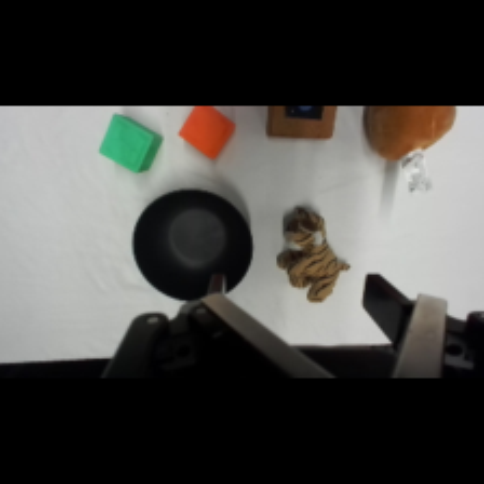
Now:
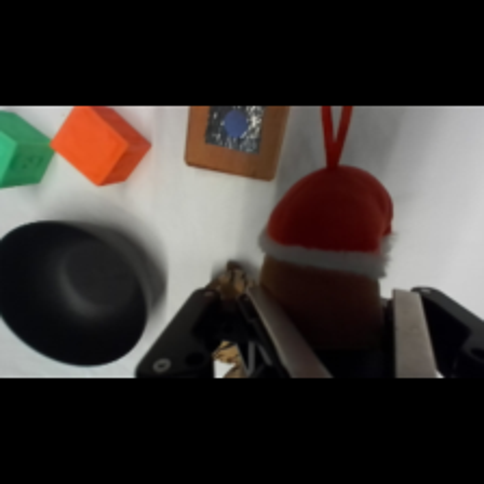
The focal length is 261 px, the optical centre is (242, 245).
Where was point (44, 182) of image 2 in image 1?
[153, 168]
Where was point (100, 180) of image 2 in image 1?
[214, 154]
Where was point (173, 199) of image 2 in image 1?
[253, 166]
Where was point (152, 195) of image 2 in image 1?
[236, 165]
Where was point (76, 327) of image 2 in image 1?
[187, 277]
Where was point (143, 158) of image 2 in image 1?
[229, 138]
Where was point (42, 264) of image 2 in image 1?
[158, 231]
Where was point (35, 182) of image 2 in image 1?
[148, 168]
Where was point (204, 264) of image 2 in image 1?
[277, 213]
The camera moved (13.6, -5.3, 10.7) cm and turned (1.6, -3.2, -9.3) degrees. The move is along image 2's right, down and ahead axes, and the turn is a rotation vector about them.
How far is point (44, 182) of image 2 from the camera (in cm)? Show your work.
Match in image 1: (153, 168)
Lens distortion: small
Corrected for the turn = (153, 168) rotated by (-1.6, 3.2, 9.3) degrees = (182, 165)
Shift in x = 182 - 44 = 138 px
Pixels from centre = 182 - 242 = -60 px
Depth = (focal length * move right - pixels from centre * move ahead) / shift = (261 * 13.6 - (-60) * 10.7) / 138 = (3549.6 - (-642)) / 138 = 4191.6 / 138 = 30.4 cm
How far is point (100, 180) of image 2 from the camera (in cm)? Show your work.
Match in image 1: (214, 154)
Lens distortion: small
Corrected for the turn = (214, 154) rotated by (-1.6, 3.2, 9.3) degrees = (243, 160)
Shift in x = 243 - 100 = 143 px
Pixels from centre = 243 - 242 = 1 px
Depth = (focal length * move right - pixels from centre * move ahead) / shift = (261 * 13.6 - 1 * 10.7) / 143 = (3549.6 - 10.7) / 143 = 3538.9 / 143 = 24.7 cm
